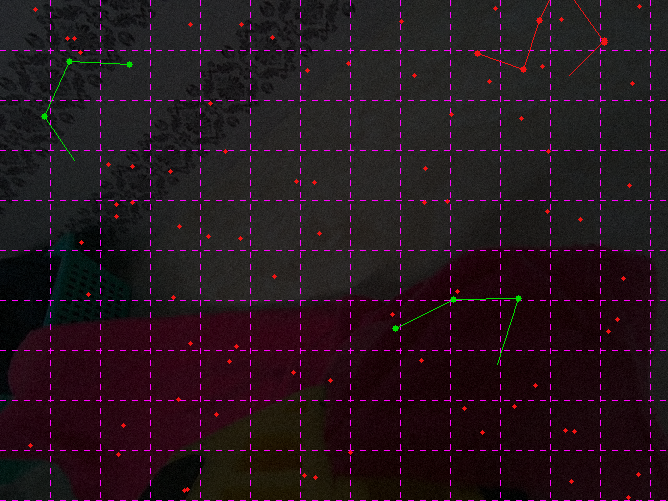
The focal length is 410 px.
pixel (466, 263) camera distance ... 2.8 inches
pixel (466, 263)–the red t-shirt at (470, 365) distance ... 0.7 inches
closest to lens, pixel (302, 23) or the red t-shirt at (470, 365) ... the red t-shirt at (470, 365)
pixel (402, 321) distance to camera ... 2.7 inches
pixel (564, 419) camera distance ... 2.6 inches
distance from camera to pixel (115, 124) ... 18.2 inches
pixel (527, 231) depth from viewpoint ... 9.7 inches
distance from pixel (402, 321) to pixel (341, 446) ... 0.9 inches
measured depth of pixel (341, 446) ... 2.6 inches
